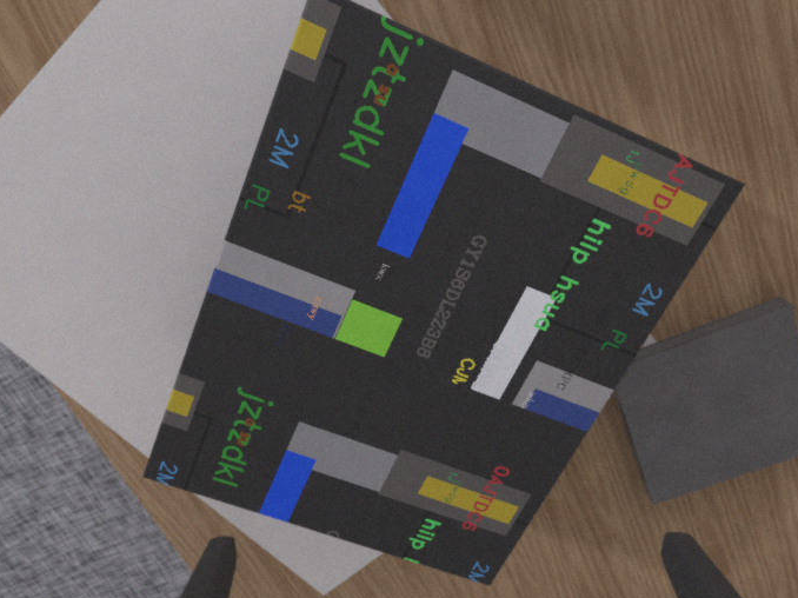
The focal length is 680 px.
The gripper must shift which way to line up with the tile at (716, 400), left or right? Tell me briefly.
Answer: My answer: right.
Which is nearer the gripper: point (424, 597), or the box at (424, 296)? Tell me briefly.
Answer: It's the box at (424, 296) that's closer.
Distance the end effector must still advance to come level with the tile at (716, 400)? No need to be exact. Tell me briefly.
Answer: 17 centimeters forward.
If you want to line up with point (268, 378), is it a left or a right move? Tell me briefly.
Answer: From what I can see, left.
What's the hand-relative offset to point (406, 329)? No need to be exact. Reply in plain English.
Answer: Looks like 1 centimeter to the left, 0 centimeters up and 9 centimeters forward.
